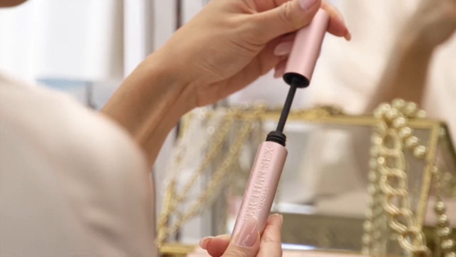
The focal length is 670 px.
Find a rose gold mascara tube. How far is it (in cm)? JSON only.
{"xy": [276, 139], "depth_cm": 43.3}
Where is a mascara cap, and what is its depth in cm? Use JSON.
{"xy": [306, 50], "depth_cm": 47.6}
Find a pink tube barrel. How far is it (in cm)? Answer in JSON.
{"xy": [261, 185], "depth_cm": 42.4}
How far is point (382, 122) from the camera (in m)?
0.66
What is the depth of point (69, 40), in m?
0.67
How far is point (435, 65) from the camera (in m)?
0.69
